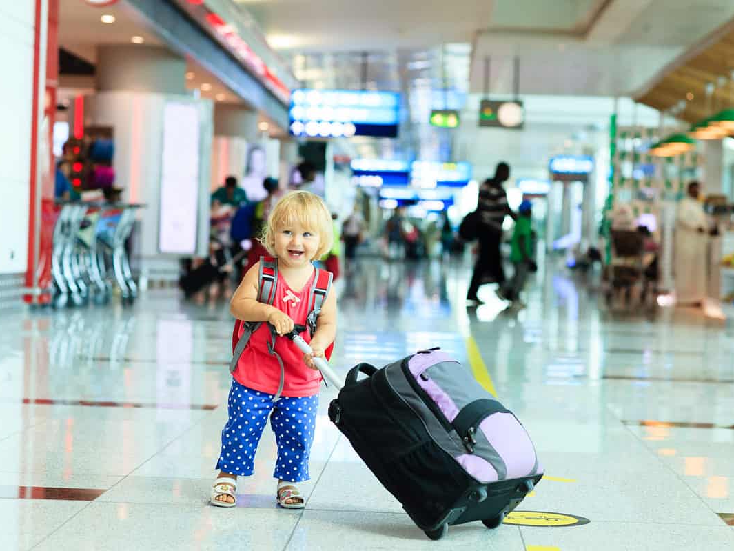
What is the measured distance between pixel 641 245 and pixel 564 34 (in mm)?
4214

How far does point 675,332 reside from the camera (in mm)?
10779

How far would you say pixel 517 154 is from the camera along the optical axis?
48.6 metres

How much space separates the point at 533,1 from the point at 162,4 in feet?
21.4

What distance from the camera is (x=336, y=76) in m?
25.7

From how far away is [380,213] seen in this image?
254 feet

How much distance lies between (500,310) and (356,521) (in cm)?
1009

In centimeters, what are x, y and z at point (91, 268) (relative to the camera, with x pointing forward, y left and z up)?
(1209, 300, 7)

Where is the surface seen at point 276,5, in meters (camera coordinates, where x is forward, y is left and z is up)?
(17.29, 1.41, 4.21)

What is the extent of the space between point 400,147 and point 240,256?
106 ft

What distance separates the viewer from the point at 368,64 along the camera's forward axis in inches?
912

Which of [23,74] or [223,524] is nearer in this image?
[223,524]

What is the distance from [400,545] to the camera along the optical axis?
10.0 ft

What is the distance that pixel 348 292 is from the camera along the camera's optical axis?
1640 cm

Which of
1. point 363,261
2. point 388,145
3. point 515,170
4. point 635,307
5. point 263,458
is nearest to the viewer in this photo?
point 263,458

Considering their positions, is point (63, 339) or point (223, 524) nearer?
point (223, 524)

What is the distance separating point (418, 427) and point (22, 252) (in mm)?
8101

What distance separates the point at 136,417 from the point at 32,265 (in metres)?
6.09

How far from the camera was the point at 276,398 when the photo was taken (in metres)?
3.39

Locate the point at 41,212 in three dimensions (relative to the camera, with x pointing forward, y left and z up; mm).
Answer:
(10693, 3133, 603)

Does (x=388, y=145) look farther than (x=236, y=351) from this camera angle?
Yes

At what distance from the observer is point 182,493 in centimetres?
355

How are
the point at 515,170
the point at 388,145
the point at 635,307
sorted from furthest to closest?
the point at 515,170 → the point at 388,145 → the point at 635,307
